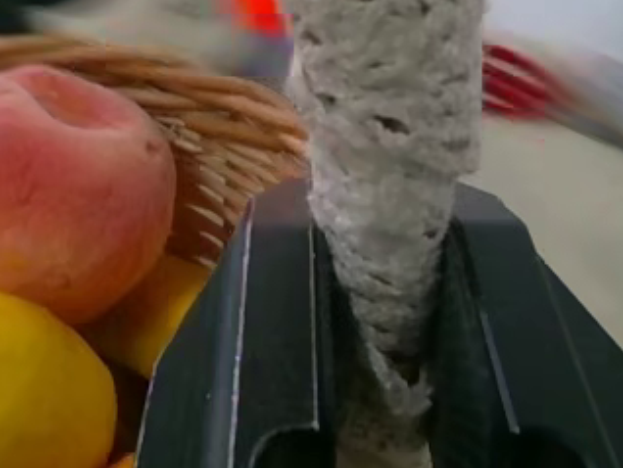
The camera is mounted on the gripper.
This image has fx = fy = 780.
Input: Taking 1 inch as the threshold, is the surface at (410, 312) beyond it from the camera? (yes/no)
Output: Yes
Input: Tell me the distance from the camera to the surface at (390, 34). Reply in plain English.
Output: I'd say 2.5 inches.
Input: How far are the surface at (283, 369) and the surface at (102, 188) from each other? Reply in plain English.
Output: Looks like 5.1 inches.
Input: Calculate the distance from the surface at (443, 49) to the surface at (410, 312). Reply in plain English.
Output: It comes to 1.0 inches.
